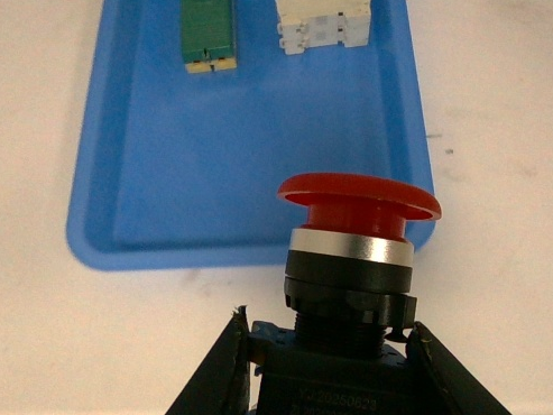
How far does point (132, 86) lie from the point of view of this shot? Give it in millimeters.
Estimated at 403 mm.
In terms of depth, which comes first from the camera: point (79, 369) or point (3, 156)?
The nearer one is point (79, 369).
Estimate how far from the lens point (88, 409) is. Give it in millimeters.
It's roughly 299 mm from the lens.
